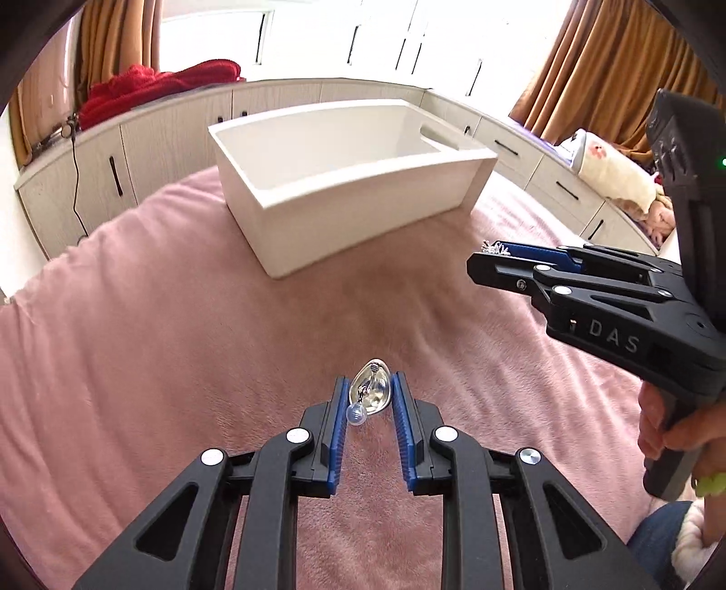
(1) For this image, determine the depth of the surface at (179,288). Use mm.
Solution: 212 millimetres
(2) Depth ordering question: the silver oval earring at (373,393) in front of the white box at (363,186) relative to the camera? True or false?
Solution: true
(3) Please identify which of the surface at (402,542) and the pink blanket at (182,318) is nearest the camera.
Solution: the surface at (402,542)
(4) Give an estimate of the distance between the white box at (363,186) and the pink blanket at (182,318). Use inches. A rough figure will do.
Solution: 7 inches
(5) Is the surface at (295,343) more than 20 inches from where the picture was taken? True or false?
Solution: false
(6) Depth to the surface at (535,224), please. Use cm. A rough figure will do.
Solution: 37 centimetres
